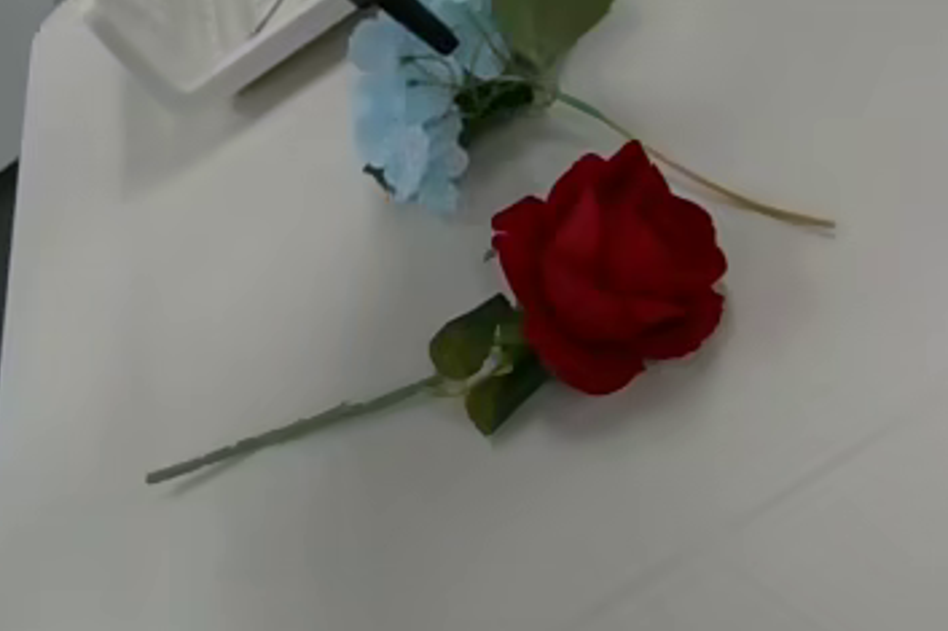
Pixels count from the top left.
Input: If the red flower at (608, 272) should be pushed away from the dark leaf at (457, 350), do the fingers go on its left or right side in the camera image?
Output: left
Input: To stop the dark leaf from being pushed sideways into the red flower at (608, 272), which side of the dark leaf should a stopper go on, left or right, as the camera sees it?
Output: right
